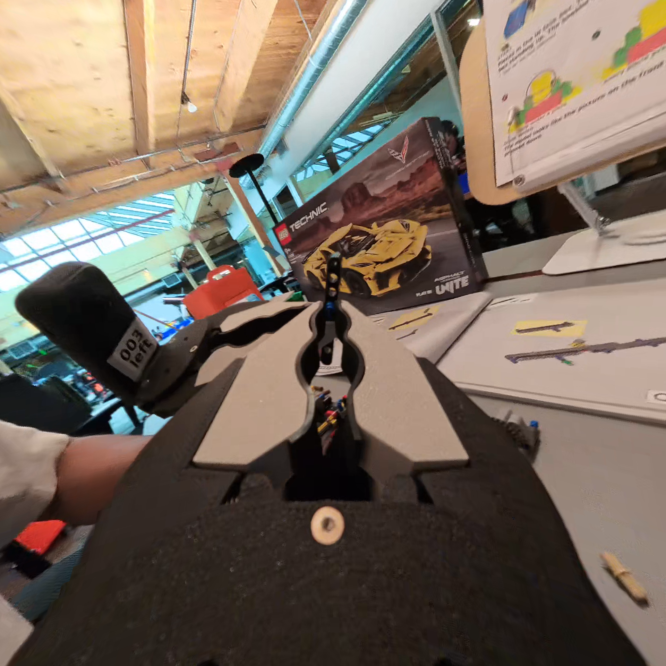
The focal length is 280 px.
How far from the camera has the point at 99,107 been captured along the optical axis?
333.6cm

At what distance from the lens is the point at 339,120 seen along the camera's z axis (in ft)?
14.690

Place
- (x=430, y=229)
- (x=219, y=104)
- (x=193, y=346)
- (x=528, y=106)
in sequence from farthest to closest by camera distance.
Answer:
(x=219, y=104)
(x=430, y=229)
(x=528, y=106)
(x=193, y=346)

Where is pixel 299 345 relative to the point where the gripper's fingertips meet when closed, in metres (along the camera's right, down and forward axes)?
(-0.011, 0.020, -0.052)

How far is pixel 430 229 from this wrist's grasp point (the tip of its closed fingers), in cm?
35.5

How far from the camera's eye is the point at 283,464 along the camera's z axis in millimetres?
69

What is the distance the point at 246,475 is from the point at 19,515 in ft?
1.319

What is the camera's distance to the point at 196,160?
4909 millimetres

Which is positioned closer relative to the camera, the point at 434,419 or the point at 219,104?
the point at 434,419

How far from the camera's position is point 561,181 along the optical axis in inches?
12.58

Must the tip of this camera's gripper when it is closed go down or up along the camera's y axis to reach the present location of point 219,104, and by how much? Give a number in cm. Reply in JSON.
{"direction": "up", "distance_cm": 351.1}

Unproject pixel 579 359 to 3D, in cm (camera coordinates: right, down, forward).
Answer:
(20.1, 2.2, 22.8)

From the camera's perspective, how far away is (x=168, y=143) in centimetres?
454.7

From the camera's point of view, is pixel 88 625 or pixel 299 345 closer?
pixel 88 625

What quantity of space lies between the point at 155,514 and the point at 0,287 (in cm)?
730.4

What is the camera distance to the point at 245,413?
0.247 ft

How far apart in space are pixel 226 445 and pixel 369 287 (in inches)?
20.30

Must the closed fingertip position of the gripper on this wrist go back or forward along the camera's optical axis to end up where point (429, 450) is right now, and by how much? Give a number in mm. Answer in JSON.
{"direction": "back", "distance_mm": 86}

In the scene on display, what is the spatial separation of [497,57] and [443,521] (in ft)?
1.703

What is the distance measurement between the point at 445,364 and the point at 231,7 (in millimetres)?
4743

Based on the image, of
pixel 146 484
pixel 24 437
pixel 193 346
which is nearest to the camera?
pixel 146 484

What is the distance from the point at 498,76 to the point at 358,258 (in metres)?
0.306

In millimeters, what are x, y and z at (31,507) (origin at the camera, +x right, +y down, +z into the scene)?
(-315, 182, 291)

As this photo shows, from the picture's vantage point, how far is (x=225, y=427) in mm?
72

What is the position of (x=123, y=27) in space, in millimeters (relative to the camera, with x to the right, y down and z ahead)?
(-2010, -2931, 2678)

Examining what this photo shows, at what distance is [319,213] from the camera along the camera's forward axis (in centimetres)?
54.5

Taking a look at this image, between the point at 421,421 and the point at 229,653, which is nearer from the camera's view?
the point at 229,653
